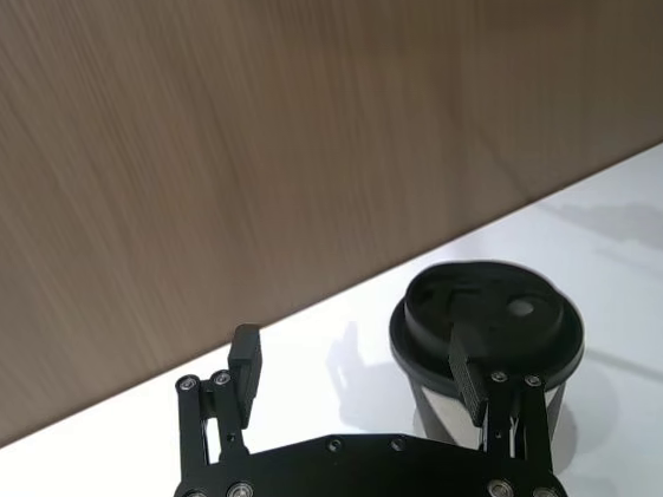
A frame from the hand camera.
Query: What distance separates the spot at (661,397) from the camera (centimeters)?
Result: 29.2 cm.
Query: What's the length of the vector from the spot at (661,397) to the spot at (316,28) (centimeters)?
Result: 33.5 cm.
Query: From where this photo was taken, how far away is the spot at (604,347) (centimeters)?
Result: 33.8 cm.
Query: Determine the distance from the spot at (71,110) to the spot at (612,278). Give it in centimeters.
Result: 43.9 cm.
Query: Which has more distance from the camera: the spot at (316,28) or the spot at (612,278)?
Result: The spot at (612,278).
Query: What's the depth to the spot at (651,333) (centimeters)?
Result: 33.9 cm.
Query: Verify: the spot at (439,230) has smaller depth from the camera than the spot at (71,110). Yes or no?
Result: No.
